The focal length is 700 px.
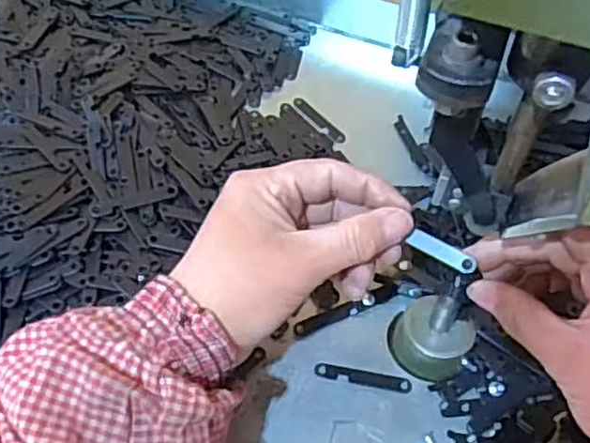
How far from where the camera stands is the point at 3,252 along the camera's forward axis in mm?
397

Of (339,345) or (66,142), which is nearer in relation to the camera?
(339,345)

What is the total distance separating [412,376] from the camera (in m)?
0.38

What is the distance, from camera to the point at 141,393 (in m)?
0.28

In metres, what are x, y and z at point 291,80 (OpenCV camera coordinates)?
(-0.003, -0.108, 0.531)

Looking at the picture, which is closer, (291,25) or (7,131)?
(7,131)

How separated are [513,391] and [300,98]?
25.9cm

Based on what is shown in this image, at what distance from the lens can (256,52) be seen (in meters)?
0.54

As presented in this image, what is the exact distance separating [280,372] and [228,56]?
0.26 metres

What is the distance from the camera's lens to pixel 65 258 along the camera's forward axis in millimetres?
399

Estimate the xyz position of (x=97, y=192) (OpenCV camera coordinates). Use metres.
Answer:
(-0.120, -0.017, 0.421)

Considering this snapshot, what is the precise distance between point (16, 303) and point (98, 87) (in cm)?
16.8

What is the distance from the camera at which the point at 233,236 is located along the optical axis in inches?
12.30

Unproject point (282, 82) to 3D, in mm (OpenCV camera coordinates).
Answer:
(-9, -105, 528)

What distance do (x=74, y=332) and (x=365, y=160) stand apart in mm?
254

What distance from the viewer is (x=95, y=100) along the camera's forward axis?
1.542 feet

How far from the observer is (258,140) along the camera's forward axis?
1.559 ft

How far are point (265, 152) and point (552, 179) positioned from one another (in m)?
0.22

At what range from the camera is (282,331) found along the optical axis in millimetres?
398

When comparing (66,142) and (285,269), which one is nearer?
(285,269)

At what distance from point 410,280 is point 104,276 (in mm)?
176

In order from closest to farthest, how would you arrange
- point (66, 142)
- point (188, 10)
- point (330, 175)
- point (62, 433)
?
point (62, 433) < point (330, 175) < point (66, 142) < point (188, 10)

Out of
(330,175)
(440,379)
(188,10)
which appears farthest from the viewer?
(188,10)
